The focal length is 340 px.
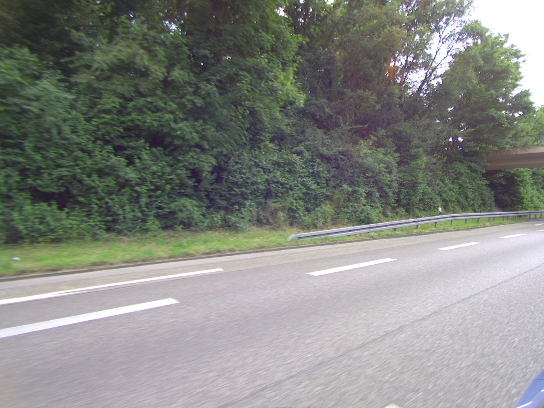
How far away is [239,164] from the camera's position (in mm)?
12827

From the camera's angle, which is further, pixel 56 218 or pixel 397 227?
pixel 397 227

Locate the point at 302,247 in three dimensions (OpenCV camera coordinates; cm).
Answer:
(98, 133, 1087)

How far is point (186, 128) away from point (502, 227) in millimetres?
18760

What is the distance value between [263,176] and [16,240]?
26.2ft

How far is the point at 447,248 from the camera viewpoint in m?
10.7

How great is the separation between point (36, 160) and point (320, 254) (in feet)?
25.5

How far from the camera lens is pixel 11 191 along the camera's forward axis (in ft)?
28.6

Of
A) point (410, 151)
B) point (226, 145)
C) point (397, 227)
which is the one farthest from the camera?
point (410, 151)

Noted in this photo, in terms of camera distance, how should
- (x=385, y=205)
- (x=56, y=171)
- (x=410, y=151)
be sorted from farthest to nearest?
(x=410, y=151) → (x=385, y=205) → (x=56, y=171)

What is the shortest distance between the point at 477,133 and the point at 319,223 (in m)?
21.4

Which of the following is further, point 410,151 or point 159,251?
point 410,151

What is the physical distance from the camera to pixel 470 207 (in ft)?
85.8

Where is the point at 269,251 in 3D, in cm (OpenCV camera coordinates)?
(-8, 133, 998)

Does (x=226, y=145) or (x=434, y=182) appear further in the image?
(x=434, y=182)

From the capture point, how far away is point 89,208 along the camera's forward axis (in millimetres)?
9733

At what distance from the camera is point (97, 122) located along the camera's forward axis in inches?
397

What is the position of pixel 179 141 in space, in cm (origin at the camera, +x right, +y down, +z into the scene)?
(-300, -196, 1110)

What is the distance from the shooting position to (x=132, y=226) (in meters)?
10.3

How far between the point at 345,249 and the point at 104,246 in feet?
22.1

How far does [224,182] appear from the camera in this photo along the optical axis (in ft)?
42.2

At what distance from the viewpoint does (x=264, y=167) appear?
14037mm

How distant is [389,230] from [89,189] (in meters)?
11.9
